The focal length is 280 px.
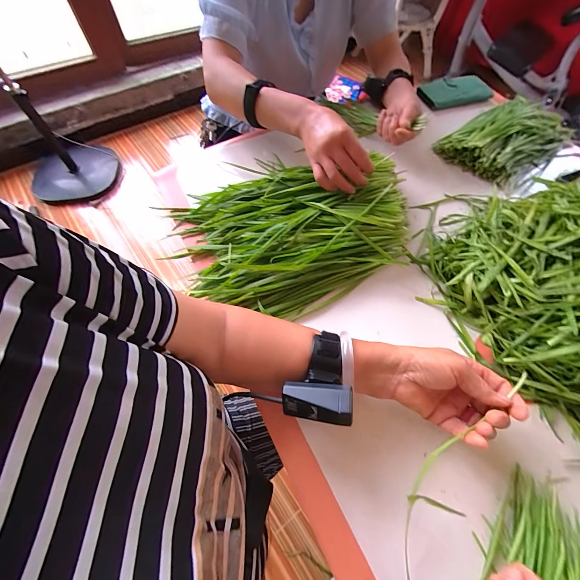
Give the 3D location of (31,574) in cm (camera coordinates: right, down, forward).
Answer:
(-12.0, 13.3, 13.0)

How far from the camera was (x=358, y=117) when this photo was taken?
22.40 inches

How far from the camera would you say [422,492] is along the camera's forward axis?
0.969ft

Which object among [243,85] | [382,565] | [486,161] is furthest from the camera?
[486,161]

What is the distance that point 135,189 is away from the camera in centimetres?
152.7

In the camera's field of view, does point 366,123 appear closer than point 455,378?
No

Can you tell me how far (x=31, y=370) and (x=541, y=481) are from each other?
464 millimetres

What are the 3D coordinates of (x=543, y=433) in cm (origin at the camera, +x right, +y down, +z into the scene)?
(29.3, 16.6, 32.3)

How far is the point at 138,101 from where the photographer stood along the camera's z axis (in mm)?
1602

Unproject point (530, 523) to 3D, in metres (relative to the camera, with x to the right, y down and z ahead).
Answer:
(0.239, 0.233, 0.278)

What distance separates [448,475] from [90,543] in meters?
0.327

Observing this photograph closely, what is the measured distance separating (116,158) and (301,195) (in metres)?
1.542

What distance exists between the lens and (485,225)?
0.408 m

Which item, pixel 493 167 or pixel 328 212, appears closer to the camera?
pixel 328 212

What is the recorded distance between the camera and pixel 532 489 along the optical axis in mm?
294

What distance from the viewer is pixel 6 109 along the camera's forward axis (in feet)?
4.096

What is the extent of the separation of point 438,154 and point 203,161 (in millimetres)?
1382

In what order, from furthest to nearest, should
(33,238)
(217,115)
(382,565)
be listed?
(217,115) → (382,565) → (33,238)

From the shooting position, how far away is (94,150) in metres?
1.457

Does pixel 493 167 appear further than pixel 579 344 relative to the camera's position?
Yes

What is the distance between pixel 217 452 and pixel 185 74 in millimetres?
2010

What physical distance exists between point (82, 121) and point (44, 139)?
295 mm

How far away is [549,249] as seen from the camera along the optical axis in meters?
0.347
